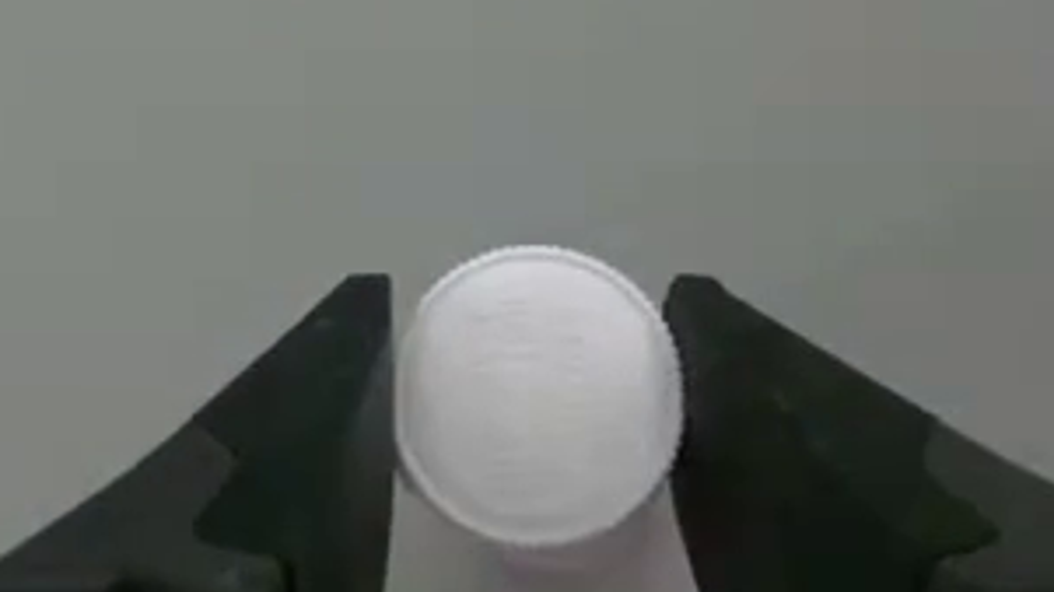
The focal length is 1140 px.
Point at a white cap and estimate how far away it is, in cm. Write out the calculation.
Position in the image: (537, 366)
Edge pixels: (539, 246), (539, 555)
Size in the image = 555 - 246 = 309 px
Actual size ≈ 2.7 cm
Depth = focal length × actual size / size in the image = 1140 × 2.7 / 309 = 10.0 cm
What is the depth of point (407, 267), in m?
0.175
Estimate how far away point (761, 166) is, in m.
0.179
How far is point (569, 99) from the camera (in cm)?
18.5
